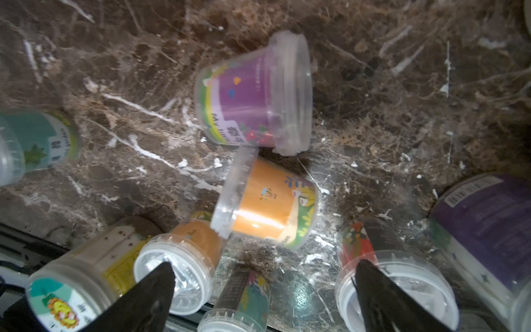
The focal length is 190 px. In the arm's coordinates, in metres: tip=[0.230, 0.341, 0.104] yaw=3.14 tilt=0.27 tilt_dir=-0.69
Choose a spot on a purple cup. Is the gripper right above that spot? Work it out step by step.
Purple cup: at (252, 95)
Where the gripper would land: (276, 229)
Error right in the picture ~ -0.015 m
Error up in the picture ~ 0.080 m
Picture right, in the arm's axes = (cos(yaw), sin(yaw)) = (cos(3.14), sin(3.14)) = (-1.000, 0.002)
Picture up, in the arm's axes = (-sin(yaw), cos(yaw)) = (-0.002, -1.000)
Move = error right * picture right + error up * picture up = -0.015 * (-1.000, 0.002) + 0.080 * (-0.002, -1.000) = (0.015, -0.080) m
New position = tip + move = (0.230, 0.341) + (0.015, -0.080) = (0.245, 0.261) m
Distance to move = sqrt(0.015**2 + (-0.080)**2) = 0.081 m
Lined up (within 0.02 m)? 0.081 >= 0.02, so no
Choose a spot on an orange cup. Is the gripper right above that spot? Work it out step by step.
Orange cup: at (267, 206)
Where the gripper would land: (276, 229)
Error right in the picture ~ -0.007 m
Error up in the picture ~ 0.015 m
Picture right, in the arm's axes = (cos(yaw), sin(yaw)) = (cos(3.14), sin(3.14)) = (-1.000, 0.002)
Picture up, in the arm's axes = (-sin(yaw), cos(yaw)) = (-0.002, -1.000)
Move = error right * picture right + error up * picture up = -0.007 * (-1.000, 0.002) + 0.015 * (-0.002, -1.000) = (0.007, -0.015) m
New position = tip + move = (0.230, 0.341) + (0.007, -0.015) = (0.237, 0.326) m
Distance to move = sqrt(0.007**2 + (-0.015)**2) = 0.017 m
Lined up (within 0.02 m)? 0.017 < 0.02, so yes
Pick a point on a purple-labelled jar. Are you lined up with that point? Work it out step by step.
Purple-labelled jar: at (482, 218)
Where the gripper would land: (276, 229)
Error right in the picture ~ 0.132 m
Error up in the picture ~ 0.009 m
Picture right, in the arm's axes = (cos(yaw), sin(yaw)) = (cos(3.14), sin(3.14)) = (-1.000, 0.002)
Picture up, in the arm's axes = (-sin(yaw), cos(yaw)) = (-0.002, -1.000)
Move = error right * picture right + error up * picture up = 0.132 * (-1.000, 0.002) + 0.009 * (-0.002, -1.000) = (-0.132, -0.009) m
New position = tip + move = (0.230, 0.341) + (-0.132, -0.009) = (0.098, 0.332) m
Distance to move = sqrt((-0.132)**2 + (-0.009)**2) = 0.132 m
Lined up (within 0.02 m)? 0.132 >= 0.02, so no
